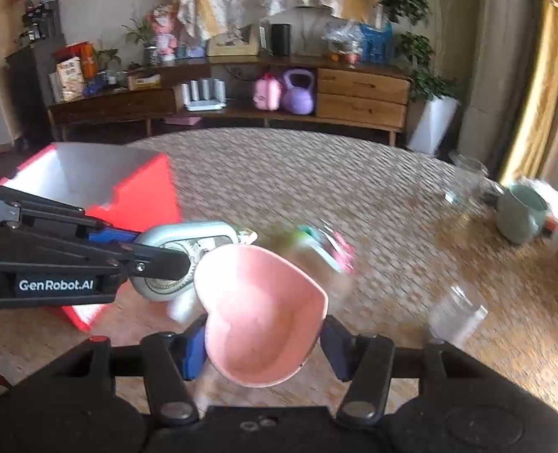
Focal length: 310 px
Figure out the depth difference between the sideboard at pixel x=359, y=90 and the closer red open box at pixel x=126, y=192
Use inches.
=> 48.2
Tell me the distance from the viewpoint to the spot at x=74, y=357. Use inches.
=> 2.7
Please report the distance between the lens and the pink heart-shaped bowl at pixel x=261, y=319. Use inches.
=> 5.5
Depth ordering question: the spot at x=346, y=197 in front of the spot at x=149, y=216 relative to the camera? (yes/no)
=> no
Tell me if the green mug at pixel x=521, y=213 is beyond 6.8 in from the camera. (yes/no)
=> yes
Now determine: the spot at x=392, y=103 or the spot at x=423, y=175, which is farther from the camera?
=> spot at x=392, y=103
